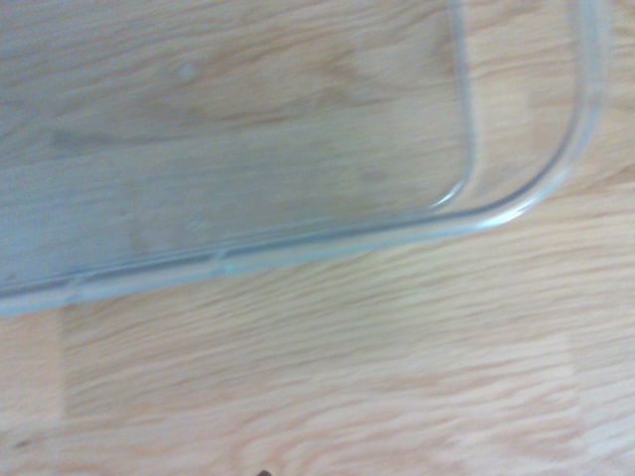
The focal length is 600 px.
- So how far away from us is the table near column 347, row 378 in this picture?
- 24.7cm
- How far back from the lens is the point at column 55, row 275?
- 25.3cm
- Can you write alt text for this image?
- A slightly blurry close-up of part of a clear container on a light wood-grain surface.
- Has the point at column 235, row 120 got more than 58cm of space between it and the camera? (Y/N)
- N
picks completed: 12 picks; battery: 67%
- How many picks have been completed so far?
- 12 picks have been completed.
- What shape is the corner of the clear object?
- The corner is rounded.
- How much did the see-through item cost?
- I can't tell its price from the photo.
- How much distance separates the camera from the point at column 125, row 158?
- 25.9cm
